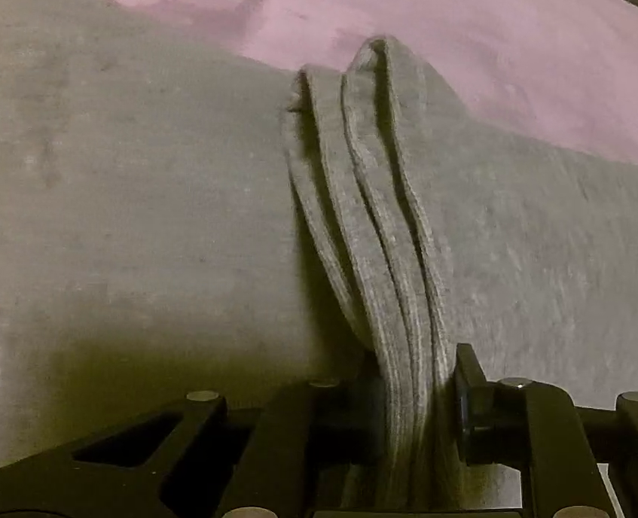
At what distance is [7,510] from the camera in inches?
2.42

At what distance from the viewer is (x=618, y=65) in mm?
403

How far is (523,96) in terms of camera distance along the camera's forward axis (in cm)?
32.2

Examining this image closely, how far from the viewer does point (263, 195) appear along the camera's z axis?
192 mm

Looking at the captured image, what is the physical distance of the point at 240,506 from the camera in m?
0.068

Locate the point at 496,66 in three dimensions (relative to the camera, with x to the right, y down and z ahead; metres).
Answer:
(0.109, -0.121, 0.326)

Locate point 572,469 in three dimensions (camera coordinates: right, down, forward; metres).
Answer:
(0.034, 0.030, 0.070)

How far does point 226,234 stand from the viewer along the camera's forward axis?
0.603 ft

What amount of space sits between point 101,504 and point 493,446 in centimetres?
7.2

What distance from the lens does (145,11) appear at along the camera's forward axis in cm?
23.8

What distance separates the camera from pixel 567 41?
380mm

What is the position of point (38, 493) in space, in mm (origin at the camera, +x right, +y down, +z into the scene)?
(-39, 32, 66)

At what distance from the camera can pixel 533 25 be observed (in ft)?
1.214
